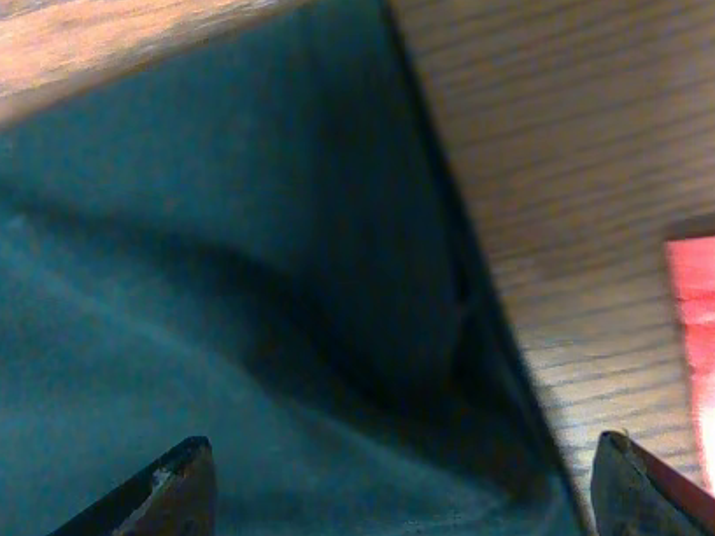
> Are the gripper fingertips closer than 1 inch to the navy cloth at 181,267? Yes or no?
No.
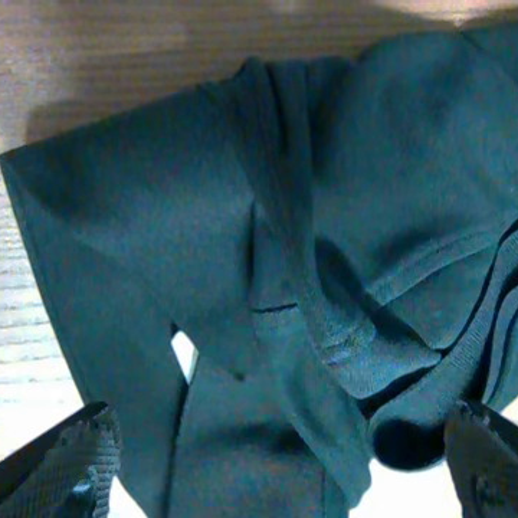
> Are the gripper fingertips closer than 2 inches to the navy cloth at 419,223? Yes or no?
No.
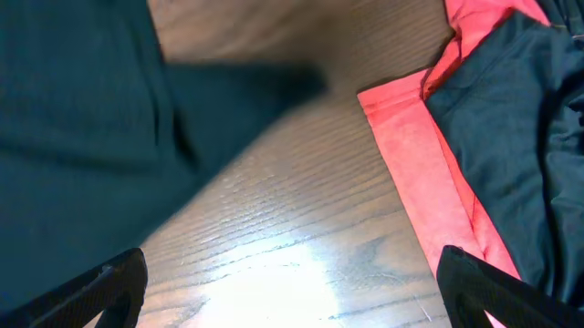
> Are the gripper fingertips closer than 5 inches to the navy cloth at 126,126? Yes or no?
No.
